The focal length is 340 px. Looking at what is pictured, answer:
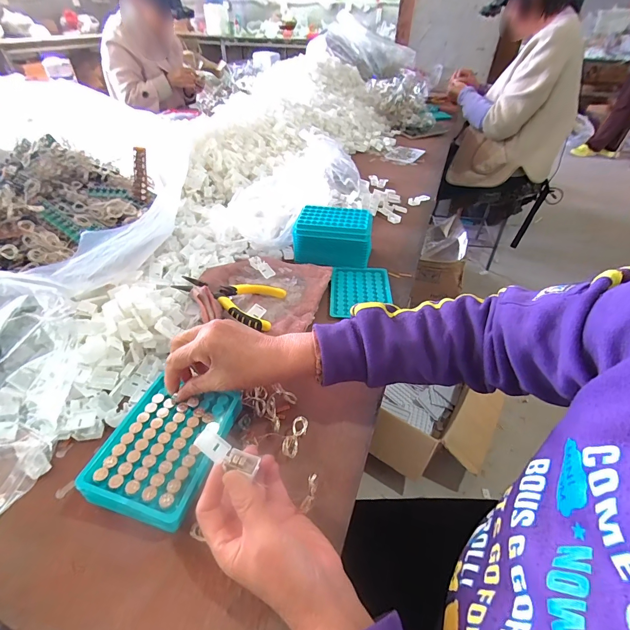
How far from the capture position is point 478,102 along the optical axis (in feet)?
4.901

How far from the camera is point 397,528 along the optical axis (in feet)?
1.670

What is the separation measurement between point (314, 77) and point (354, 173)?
0.735 m

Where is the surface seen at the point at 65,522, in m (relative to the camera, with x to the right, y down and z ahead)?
(-0.223, 0.186, 0.308)

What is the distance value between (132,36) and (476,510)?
2.038m

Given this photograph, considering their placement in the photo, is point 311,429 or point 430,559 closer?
point 311,429

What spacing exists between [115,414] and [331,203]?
1.903 feet

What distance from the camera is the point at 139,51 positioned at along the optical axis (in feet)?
4.981

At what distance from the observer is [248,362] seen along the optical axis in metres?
0.332

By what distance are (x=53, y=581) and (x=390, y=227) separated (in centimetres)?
71.6

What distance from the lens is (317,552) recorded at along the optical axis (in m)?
0.262

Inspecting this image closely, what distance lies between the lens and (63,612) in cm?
26.3

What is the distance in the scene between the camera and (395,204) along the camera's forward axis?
810 mm

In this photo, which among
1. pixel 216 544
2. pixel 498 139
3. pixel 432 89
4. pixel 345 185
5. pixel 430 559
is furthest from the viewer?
pixel 432 89

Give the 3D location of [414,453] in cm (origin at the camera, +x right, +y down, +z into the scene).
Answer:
(28.5, 39.5, 98.3)

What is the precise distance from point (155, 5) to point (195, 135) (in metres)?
1.060

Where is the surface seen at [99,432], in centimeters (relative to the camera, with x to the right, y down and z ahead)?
(-23.2, 12.6, 37.0)

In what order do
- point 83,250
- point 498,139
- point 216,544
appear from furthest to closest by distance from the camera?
point 498,139 → point 83,250 → point 216,544

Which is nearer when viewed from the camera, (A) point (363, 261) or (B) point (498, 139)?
(A) point (363, 261)

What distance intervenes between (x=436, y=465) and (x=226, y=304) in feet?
2.944

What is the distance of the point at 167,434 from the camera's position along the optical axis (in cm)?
32.8

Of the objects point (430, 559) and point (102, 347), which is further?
point (430, 559)

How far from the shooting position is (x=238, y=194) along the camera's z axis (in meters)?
0.759
